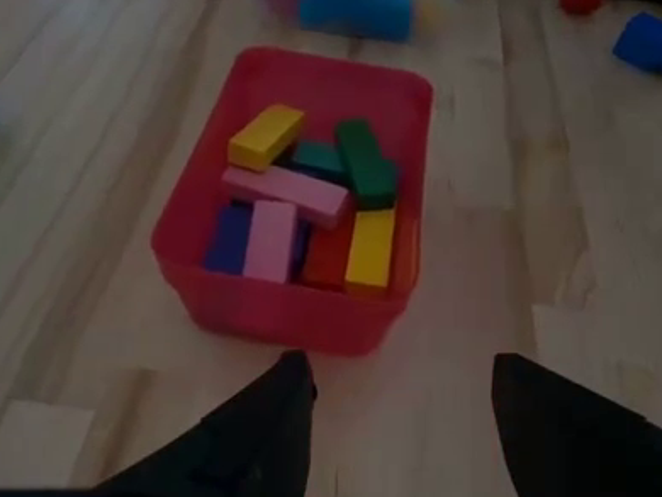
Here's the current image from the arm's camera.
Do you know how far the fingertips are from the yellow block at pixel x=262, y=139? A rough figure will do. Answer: 26cm.
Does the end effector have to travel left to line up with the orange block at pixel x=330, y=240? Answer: Yes.
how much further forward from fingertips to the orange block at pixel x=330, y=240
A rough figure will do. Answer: 23cm.
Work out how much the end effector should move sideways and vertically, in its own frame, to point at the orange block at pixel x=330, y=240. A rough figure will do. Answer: Left by 3cm, then down by 3cm.
